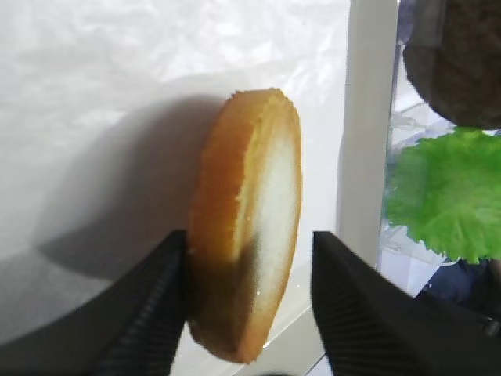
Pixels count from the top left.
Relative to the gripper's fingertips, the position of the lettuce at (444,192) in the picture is higher.
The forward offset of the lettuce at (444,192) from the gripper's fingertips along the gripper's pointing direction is 157 mm.
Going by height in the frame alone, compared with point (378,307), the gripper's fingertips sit higher.
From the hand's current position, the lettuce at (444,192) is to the right.
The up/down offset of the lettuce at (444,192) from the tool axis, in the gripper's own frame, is 50 mm down.
